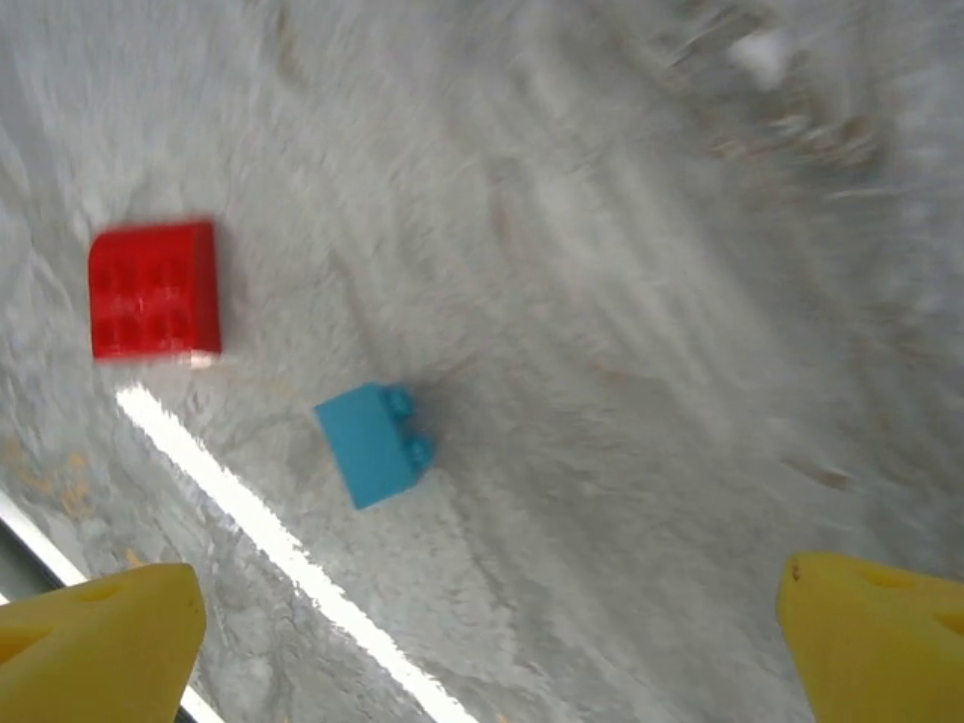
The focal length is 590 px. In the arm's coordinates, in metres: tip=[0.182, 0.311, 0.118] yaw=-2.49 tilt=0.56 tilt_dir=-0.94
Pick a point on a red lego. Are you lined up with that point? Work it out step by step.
Red lego: at (152, 274)
Going straight down, the gripper lands at: (485, 505)
Gap right in the picture ≈ -0.101 m
Gap up in the picture ≈ 0.074 m
Picture right, in the arm's axes = (cos(yaw), sin(yaw)) = (cos(-2.49), sin(-2.49)) = (-0.795, -0.606)
Picture up, in the arm's axes = (-sin(yaw), cos(yaw)) = (0.606, -0.795)
Move = gap right * picture right + gap up * picture up = -0.101 * (-0.795, -0.606) + 0.074 * (0.606, -0.795) = (0.125, 0.002) m
New position = tip + move = (0.182, 0.311) + (0.125, 0.002) = (0.307, 0.313) m
Distance to move = sqrt(0.125^2 + 0.002^2) = 0.125 m
Lined up (within 0.02 m)? 0.125 >= 0.02, so no
